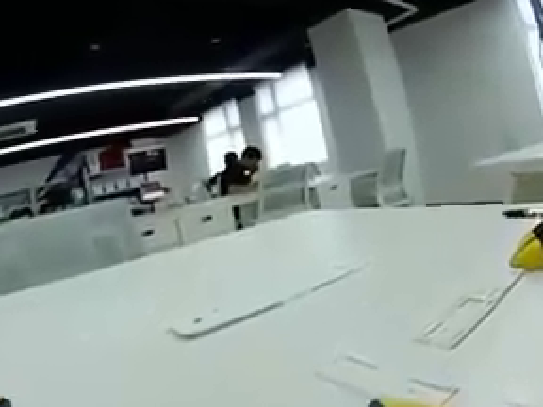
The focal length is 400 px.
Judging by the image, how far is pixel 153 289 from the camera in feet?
2.26

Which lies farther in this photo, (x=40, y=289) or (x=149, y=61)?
(x=149, y=61)

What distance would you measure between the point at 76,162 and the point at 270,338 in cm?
511.4

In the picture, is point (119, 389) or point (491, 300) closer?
point (119, 389)

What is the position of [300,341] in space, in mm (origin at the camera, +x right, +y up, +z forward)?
(32, -133, 375)

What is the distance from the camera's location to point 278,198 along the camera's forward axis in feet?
9.90

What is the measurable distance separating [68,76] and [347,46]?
3094mm

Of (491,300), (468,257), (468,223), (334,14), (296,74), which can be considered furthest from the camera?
(296,74)

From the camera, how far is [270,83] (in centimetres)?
577.6

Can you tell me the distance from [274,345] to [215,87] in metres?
5.55

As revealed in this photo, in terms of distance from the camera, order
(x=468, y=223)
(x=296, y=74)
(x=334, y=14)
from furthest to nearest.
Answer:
(x=296, y=74), (x=334, y=14), (x=468, y=223)

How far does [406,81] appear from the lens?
4.75 metres

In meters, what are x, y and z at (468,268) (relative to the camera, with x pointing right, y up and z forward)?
(0.269, -0.078, 0.487)

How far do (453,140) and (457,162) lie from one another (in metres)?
0.27

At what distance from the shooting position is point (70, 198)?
15.361 feet

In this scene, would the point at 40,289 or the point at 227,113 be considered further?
the point at 227,113

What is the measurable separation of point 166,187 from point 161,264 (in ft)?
14.70

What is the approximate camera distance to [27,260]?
0.89 meters

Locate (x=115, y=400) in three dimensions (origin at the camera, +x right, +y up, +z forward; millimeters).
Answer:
(-130, -171, 297)

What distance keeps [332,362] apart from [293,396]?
0.06 m

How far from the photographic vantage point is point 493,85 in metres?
3.90

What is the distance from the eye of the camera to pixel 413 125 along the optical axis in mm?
4780

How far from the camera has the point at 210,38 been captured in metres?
4.16
